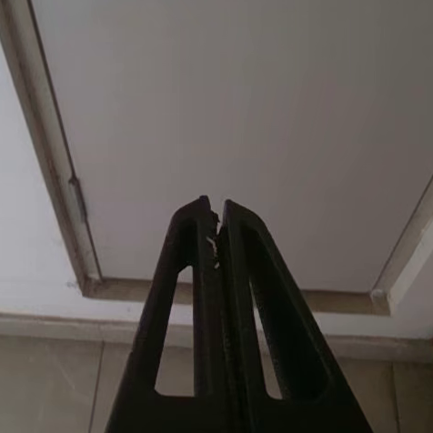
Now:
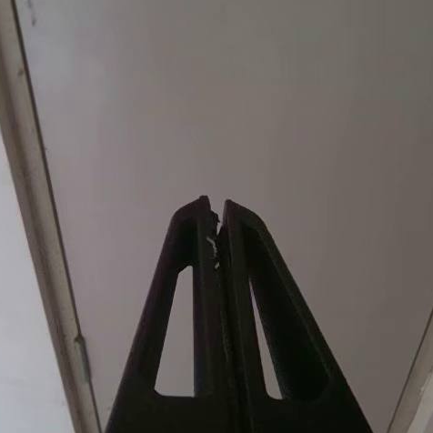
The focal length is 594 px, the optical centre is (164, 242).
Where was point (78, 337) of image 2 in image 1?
[73, 178]
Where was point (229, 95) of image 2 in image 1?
out of view
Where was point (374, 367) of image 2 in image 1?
[376, 209]
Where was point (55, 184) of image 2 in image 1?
[39, 11]
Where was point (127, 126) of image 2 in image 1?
out of view
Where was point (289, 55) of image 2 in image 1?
out of view
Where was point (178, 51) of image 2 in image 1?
out of view
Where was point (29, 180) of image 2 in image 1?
[8, 6]
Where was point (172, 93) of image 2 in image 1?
out of view
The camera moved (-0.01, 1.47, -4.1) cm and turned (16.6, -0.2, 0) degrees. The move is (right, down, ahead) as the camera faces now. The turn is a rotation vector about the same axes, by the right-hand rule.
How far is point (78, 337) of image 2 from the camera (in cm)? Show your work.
In image 1: (73, 178)
Lens distortion: small
Corrected for the turn = (73, 178) rotated by (-16.6, 0.2, 0) degrees = (74, 352)
Parallax in y = 352 - 337 = 15 px
Pixels from centre = 352 - 242 = 110 px
Depth = (focal length * move down - pixels from centre * move ahead) / parallax = (594 * 1.47 - 110 * (-4.1)) / 15 = (873.18 - (-451)) / 15 = 1324.18 / 15 = 88.3 cm
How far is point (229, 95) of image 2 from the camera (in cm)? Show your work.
In image 1: out of view, so can't triangulate
Estimated depth ~ 62.1 cm
